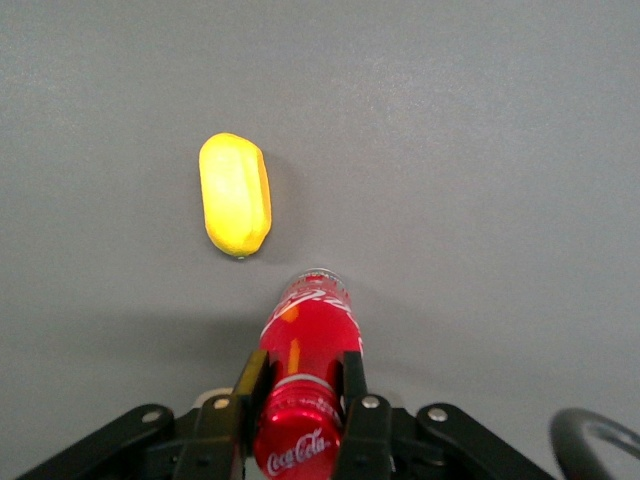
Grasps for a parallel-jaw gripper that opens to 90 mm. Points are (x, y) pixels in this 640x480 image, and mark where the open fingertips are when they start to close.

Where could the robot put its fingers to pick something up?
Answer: [[196, 198], [285, 197]]

